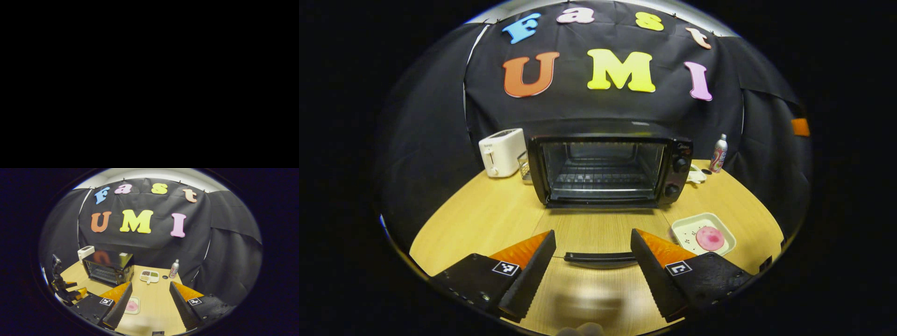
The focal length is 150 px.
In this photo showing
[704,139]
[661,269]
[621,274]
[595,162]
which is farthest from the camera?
[704,139]

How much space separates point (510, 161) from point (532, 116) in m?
0.33

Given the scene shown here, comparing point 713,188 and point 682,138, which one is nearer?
point 682,138

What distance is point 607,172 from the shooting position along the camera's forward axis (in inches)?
16.66

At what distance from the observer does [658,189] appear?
31.6 centimetres

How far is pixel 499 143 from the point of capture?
0.41 meters

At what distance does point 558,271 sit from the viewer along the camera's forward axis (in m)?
0.20

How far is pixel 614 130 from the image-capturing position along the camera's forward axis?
292 millimetres

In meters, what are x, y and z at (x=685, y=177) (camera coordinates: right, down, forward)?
(0.195, 0.014, 0.286)

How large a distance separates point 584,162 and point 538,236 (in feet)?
1.21

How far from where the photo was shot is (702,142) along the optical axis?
0.72 meters

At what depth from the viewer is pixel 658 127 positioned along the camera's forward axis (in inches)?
15.38

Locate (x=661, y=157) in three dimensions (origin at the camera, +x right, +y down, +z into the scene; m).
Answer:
(0.135, -0.031, 0.282)

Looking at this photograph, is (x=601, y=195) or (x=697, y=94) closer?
(x=601, y=195)

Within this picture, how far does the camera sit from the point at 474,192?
38.0 cm

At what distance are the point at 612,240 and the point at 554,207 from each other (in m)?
0.15

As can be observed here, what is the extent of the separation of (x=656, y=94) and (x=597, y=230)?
2.439 ft

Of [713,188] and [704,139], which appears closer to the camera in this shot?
[713,188]

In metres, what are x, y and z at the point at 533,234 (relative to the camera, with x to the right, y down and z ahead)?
(-0.135, 0.154, 0.274)

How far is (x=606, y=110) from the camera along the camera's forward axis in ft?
2.19

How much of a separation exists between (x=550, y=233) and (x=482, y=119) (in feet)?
2.88

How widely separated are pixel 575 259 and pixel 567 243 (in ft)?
0.21

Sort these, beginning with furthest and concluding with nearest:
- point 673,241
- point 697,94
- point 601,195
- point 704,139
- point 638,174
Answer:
1. point 704,139
2. point 697,94
3. point 638,174
4. point 601,195
5. point 673,241
